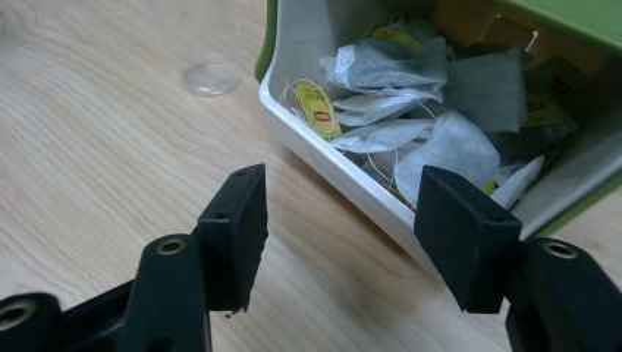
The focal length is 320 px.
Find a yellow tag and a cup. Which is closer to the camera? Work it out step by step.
Yellow tag: pixel (320, 116), depth ≈ 17.1 cm
Cup: pixel (197, 22), depth ≈ 20.3 cm
Comparison: 17.1 < 20.3
Closer to the camera: yellow tag
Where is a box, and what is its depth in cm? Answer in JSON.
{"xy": [310, 41], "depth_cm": 17.1}
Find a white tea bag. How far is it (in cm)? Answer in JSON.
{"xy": [380, 137], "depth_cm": 16.0}
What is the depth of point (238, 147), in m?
0.220
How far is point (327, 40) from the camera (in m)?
0.179
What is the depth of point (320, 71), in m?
0.188
